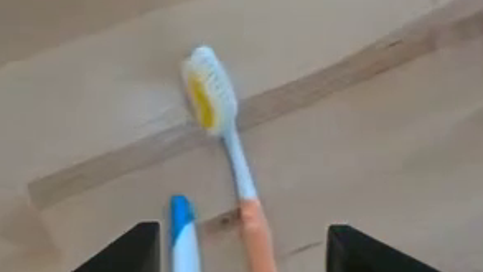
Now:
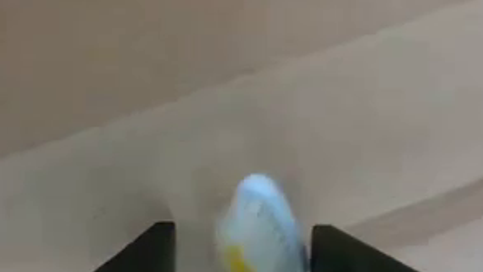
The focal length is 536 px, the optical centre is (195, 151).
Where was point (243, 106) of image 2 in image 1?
[191, 13]
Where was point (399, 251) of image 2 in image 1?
[296, 113]
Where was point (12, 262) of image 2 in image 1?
[74, 106]
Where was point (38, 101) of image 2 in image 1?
[90, 8]
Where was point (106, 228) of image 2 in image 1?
[124, 86]
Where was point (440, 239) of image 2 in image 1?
[321, 106]
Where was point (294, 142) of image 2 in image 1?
[221, 35]
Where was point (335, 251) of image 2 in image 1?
on the gripper
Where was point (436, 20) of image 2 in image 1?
out of view
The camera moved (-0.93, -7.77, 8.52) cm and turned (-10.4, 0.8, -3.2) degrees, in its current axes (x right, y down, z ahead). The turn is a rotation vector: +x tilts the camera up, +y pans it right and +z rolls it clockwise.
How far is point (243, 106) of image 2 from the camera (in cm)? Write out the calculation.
In image 1: (191, 13)
Lens distortion: small
With the camera's turn undone = (191, 13) rotated by (10.4, -0.8, 3.2) degrees = (194, -97)
Parallax in y = -97 − 106 = -203 px
Pixels from centre = -97 − 151 = -248 px
Depth = (focal length × move down − pixels from centre × move ahead) / parallax = (536 × (-7.77) − (-248) × 8.52) / (-203) = (-4164.72 − (-2112.96)) / (-203) = -2051.76 / (-203) = 10.1 cm
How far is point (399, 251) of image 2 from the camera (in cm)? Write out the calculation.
In image 1: (296, 113)
Lens distortion: small
With the camera's turn undone = (296, 113) rotated by (10.4, -0.8, 3.2) degrees = (296, 19)
Parallax in y = 19 − 251 = -232 px
Pixels from centre = 19 − 151 = -132 px
Depth = (focal length × move down − pixels from centre × move ahead) / parallax = (536 × (-7.77) − (-132) × 8.52) / (-232) = (-4164.72 − (-1124.64)) / (-232) = -3040.08 / (-232) = 13.1 cm
